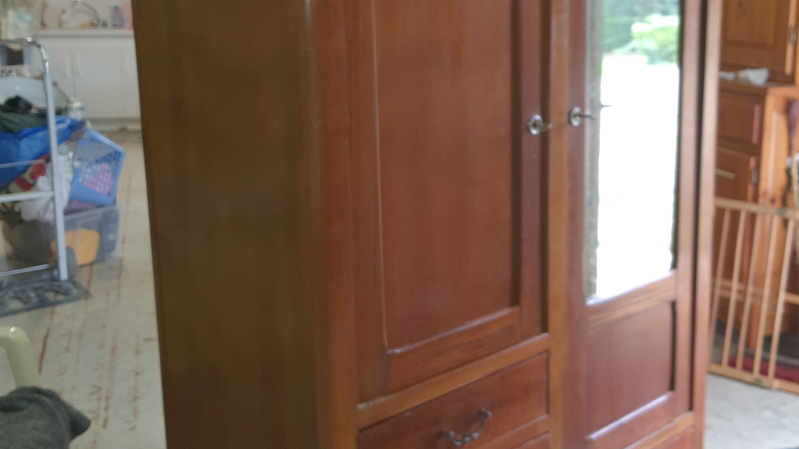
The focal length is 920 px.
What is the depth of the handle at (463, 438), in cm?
162.0
